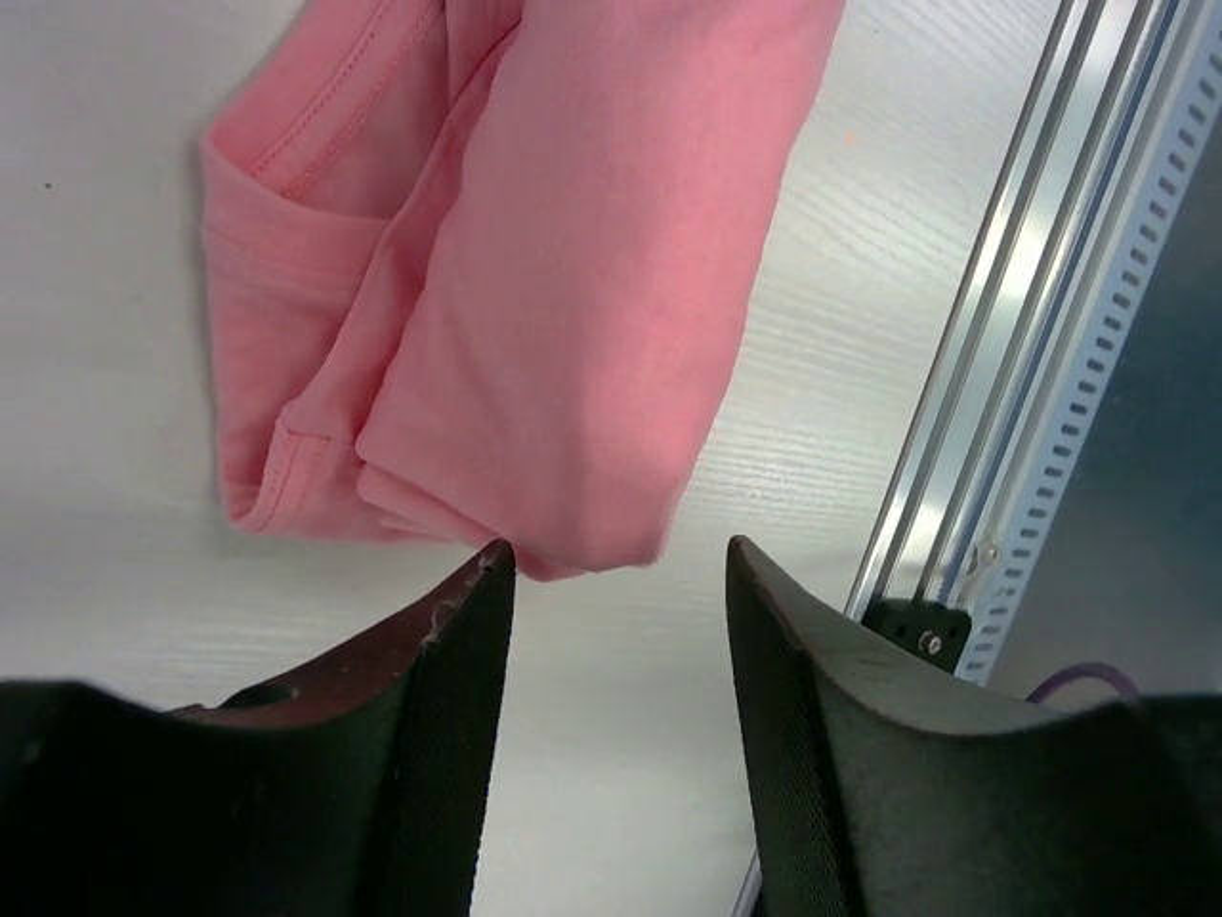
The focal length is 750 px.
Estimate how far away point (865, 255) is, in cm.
27.6
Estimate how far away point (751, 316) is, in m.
0.258
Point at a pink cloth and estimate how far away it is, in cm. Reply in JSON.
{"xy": [489, 211], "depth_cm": 16.1}
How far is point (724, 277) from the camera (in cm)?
15.8
